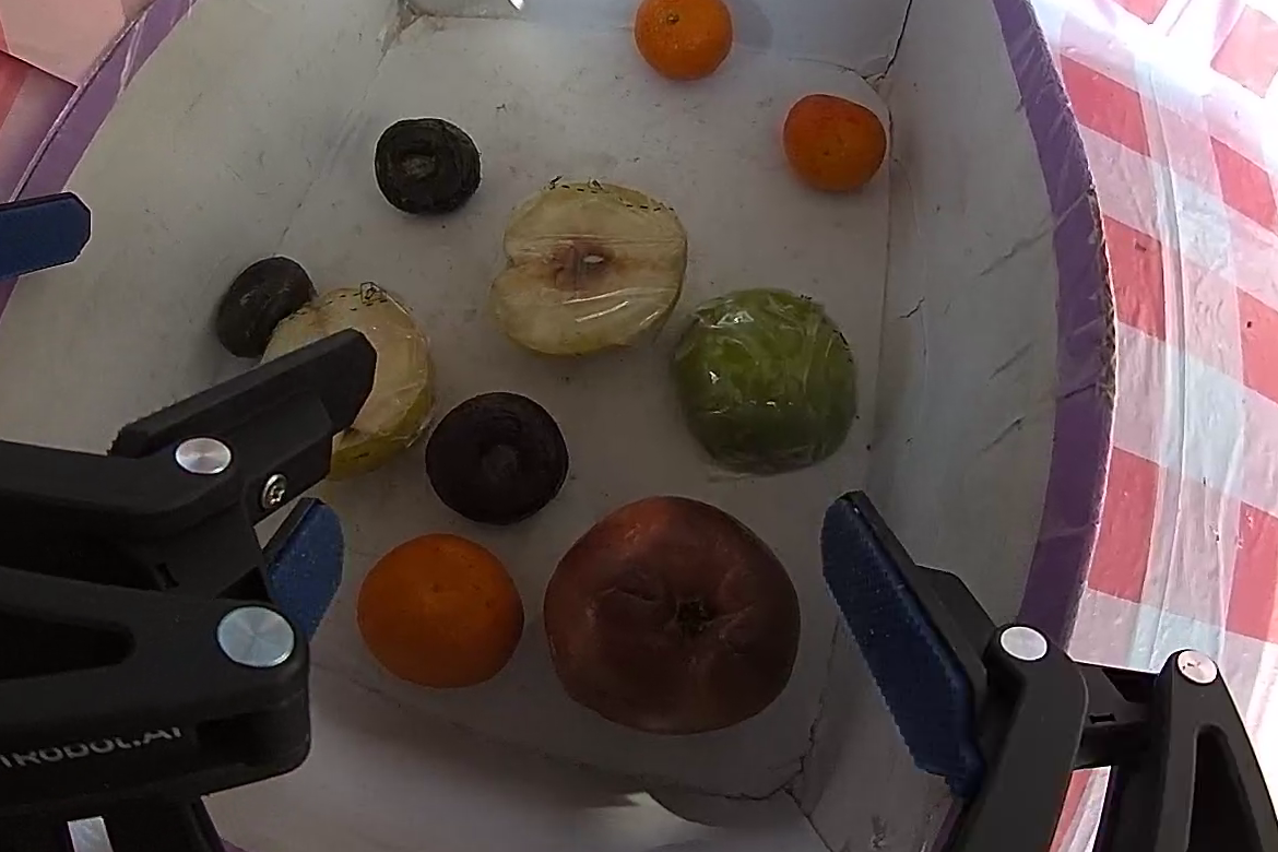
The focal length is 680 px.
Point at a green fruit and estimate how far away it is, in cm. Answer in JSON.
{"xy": [765, 381], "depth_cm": 18.7}
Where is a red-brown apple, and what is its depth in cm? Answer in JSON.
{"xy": [675, 614], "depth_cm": 14.1}
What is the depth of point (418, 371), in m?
0.198
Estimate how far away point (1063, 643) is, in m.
0.074
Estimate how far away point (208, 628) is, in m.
0.055
